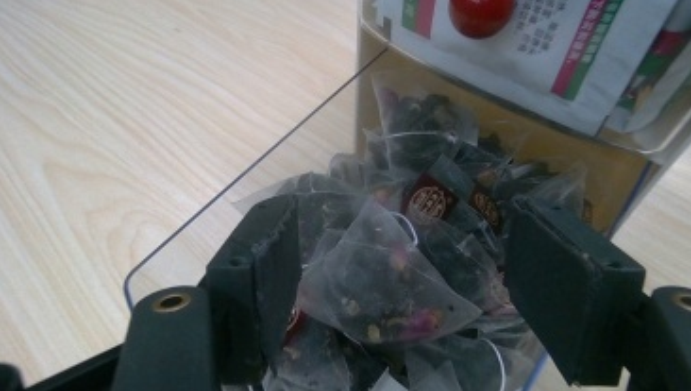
Is the drawer at (252,169) nearer the camera than the red knob at (480,2) is? Yes or no? no
From where this photo was taken, how far away is the spot at (174,142)? 10.9 inches
Which is at a greater distance from the camera, the spot at (95,242) or the spot at (421,359)? the spot at (95,242)
What depth does the camera see the spot at (665,17) at? 3.6 inches
Distance of the spot at (0,17) from the lens? 15.0 inches
What's the camera's distance to the spot at (63,118)? 11.4 inches
camera to the spot at (518,108) distance pls 5.1 inches
Roughly how far is the drawer at (252,169) from the red knob at (480,2) in the actual scene? 3.9 inches
